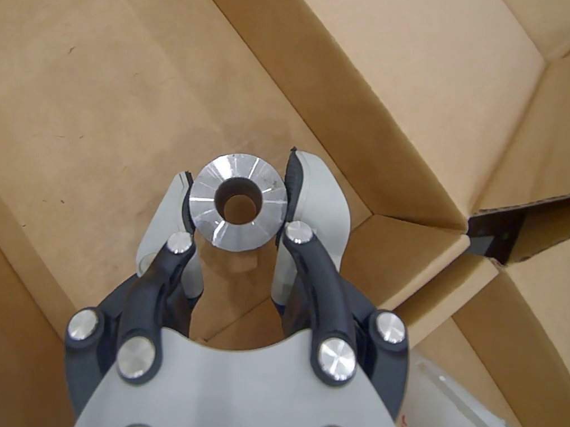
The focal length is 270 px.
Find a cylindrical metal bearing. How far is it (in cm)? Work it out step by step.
Pixel: (209, 218)
Endpoints: (204, 167), (273, 236)
Apparent size = √((273 − 204)² + (236 − 167)²) = 98 px
Physical size ≈ 4.1 cm
Distance from the camera = focal length × physical size / apparent size = 270 × 4.1 / 98 = 11.3 cm
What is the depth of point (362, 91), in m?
0.106
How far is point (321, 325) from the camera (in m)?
0.063
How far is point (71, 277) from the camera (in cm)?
16.1
